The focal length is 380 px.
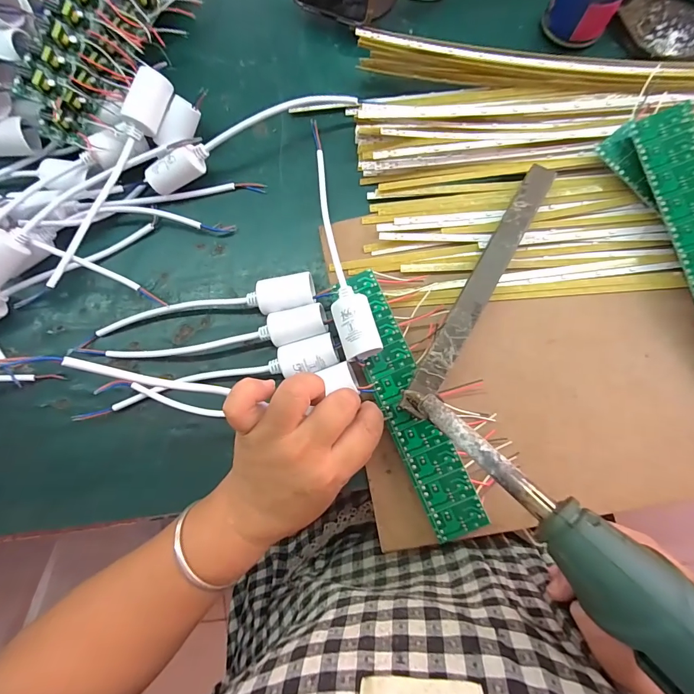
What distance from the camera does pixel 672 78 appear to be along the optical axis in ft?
0.960

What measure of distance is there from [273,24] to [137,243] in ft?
0.822

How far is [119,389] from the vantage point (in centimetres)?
31.6

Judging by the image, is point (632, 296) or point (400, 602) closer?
point (400, 602)

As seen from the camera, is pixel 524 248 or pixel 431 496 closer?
pixel 431 496

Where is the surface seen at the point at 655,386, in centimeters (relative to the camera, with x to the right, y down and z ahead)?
(22.9, 2.9, 28.1)

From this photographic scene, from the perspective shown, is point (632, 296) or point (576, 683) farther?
point (632, 296)

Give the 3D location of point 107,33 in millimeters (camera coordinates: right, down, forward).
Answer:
(-204, -267, 322)

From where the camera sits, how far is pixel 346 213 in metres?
0.323

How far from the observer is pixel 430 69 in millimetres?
318

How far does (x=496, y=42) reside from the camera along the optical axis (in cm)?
34.4

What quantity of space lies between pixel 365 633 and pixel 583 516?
0.132m

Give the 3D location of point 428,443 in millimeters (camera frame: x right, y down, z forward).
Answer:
(59, 71, 276)

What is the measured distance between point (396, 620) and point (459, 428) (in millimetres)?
115

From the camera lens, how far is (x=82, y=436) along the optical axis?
0.319m

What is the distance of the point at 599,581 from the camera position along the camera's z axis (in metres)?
0.163

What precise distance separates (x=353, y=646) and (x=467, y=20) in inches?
19.63

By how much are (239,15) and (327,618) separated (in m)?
0.521

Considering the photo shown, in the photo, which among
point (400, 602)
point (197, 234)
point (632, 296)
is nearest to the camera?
point (400, 602)

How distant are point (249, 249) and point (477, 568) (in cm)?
30.3

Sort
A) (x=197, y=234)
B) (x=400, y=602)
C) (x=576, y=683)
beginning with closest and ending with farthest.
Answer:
1. (x=576, y=683)
2. (x=400, y=602)
3. (x=197, y=234)

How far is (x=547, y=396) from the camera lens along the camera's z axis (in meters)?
0.287

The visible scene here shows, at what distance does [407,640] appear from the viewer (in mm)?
204
